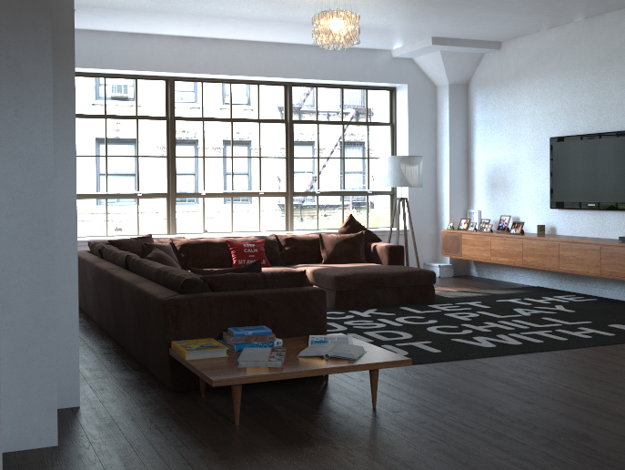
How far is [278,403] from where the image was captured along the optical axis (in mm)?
4480

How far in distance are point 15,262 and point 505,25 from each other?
6.92 meters

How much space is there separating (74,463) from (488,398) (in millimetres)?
2268

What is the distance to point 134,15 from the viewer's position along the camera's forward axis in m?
8.30

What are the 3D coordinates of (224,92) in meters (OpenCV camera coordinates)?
(-1.11, -1.79, 10.08)

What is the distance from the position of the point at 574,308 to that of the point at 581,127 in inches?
85.5

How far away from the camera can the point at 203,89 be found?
32.7 ft

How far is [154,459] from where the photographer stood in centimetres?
356

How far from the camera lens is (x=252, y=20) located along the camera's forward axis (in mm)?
8595

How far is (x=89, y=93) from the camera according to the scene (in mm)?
9413

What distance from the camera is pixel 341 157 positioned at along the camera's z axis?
10755 mm

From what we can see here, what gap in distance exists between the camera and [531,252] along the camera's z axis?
8.99m

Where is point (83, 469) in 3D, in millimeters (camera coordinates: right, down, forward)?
(-970, 989, 3436)

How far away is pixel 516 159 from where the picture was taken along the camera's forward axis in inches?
389

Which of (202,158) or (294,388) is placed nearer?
(294,388)

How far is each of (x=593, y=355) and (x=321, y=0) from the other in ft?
13.6

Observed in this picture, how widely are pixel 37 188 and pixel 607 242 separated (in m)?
5.97

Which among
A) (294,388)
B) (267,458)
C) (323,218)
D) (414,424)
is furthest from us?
(323,218)

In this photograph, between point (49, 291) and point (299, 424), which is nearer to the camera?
point (49, 291)

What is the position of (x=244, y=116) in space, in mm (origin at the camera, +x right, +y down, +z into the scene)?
(-868, -1511, 10204)

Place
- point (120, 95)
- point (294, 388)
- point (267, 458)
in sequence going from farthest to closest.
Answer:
point (120, 95) > point (294, 388) > point (267, 458)

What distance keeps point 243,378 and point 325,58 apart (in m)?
6.95

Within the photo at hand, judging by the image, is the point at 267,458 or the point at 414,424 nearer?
the point at 267,458
